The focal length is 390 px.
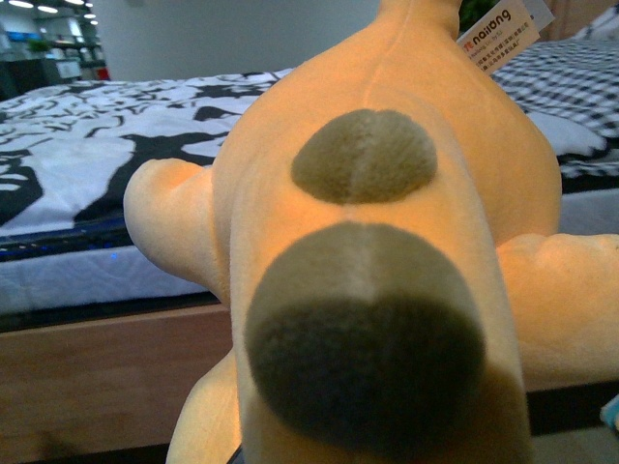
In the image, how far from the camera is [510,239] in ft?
0.364

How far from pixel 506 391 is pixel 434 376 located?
0.59 inches

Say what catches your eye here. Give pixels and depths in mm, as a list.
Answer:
- plush toy (387, 243): 65 mm

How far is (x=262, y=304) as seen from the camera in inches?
2.67

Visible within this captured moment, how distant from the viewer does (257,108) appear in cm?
11.4

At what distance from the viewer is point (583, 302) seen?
9.3 cm

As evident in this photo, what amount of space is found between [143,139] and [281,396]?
53.4 centimetres

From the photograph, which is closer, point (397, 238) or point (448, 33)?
point (397, 238)

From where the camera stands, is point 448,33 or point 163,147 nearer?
point 448,33

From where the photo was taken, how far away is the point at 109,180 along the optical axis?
379 millimetres

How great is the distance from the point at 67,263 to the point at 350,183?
1.178ft

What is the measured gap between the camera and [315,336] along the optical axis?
0.198 feet

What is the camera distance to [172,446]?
11.4 centimetres

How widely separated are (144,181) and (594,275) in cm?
14.3

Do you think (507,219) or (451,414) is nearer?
(451,414)

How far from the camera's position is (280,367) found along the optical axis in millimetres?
63

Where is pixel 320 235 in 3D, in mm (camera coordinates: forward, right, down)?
(68, 2, 0)

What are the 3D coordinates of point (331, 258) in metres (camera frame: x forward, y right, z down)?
(0.065, 0.004, 0.004)
